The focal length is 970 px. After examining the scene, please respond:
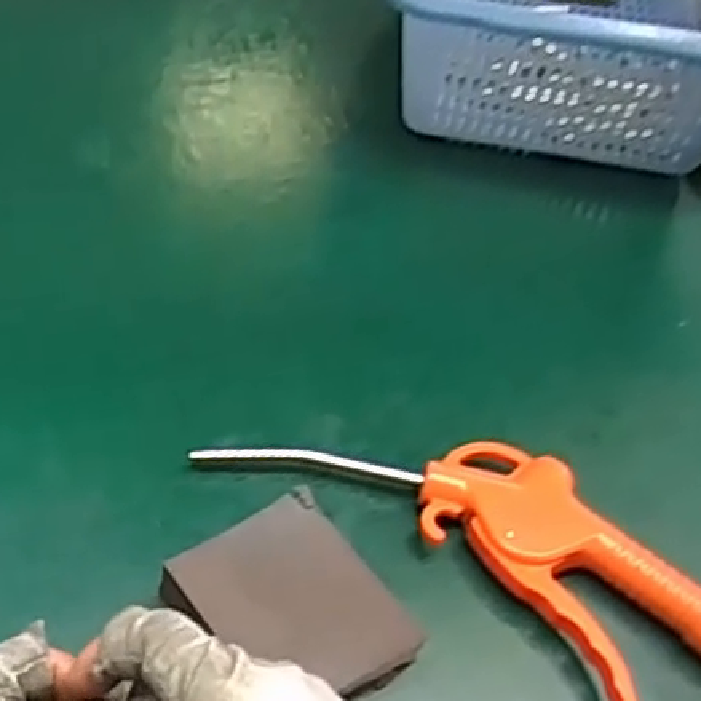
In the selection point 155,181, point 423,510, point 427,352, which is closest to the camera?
point 423,510

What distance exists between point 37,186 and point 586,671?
0.385 metres

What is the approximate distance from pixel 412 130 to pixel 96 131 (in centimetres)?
18.4

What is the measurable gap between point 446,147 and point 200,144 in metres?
0.148

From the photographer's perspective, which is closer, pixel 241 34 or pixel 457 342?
pixel 457 342

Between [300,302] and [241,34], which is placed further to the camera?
[241,34]

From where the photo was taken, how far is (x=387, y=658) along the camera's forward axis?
0.362 m

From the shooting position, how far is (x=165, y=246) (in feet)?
1.748

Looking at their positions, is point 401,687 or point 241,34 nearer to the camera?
point 401,687

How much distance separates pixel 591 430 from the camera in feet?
1.602

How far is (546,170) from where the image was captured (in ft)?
2.081

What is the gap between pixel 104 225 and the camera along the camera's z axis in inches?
21.18

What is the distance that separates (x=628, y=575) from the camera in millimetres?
412

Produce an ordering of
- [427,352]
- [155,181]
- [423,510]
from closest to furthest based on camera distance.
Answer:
[423,510]
[427,352]
[155,181]

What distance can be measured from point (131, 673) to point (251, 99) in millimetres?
428

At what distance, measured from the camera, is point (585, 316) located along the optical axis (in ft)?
1.751

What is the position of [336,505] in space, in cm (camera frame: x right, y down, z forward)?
(-0.7, 6.8, 42.8)

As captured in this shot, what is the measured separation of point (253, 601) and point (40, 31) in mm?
450

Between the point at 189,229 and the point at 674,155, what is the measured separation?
0.273m

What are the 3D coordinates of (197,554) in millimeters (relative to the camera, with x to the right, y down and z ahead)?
(-60, 80, 370)

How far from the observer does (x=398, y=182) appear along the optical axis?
60.1 centimetres

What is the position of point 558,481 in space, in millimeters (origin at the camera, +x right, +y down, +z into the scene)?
(86, 58, 436)

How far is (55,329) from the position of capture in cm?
47.8
